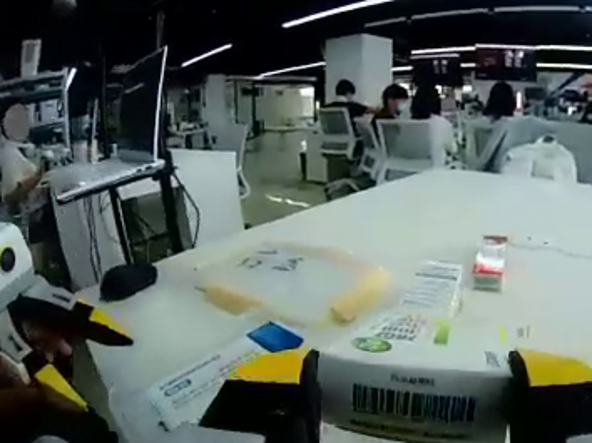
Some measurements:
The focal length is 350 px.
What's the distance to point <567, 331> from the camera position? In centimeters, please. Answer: It's roughly 26.9 centimeters from the lens.
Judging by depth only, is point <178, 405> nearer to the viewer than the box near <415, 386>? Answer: No
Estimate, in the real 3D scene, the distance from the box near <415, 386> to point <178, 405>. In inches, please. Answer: About 6.8 inches apart.
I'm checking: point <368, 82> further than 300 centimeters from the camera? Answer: Yes
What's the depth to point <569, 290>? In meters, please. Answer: Somewhere near 0.337 meters.
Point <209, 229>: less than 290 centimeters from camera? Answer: Yes
